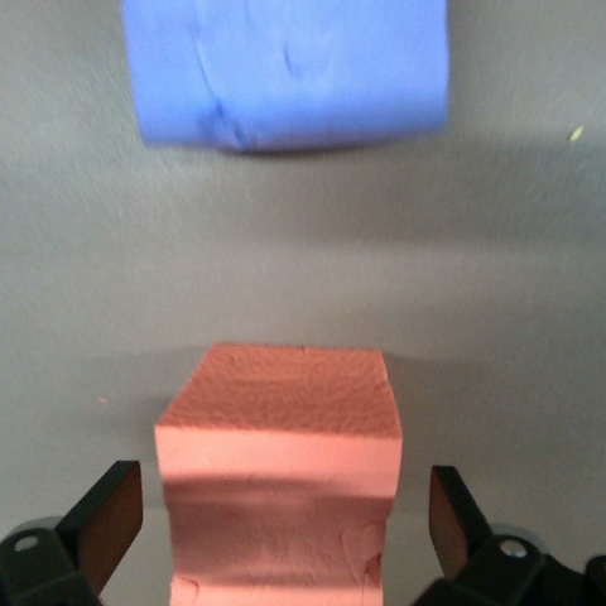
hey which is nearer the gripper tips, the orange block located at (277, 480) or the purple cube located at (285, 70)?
orange block
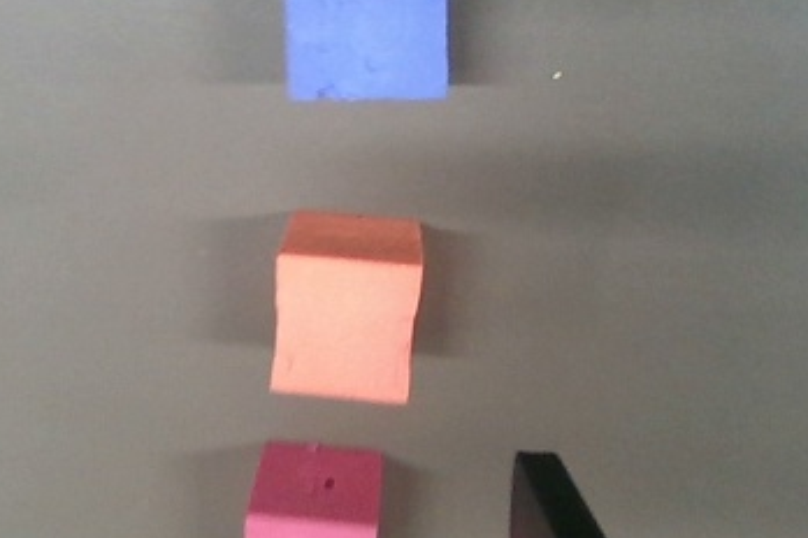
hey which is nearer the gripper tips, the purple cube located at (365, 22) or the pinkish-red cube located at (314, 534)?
purple cube
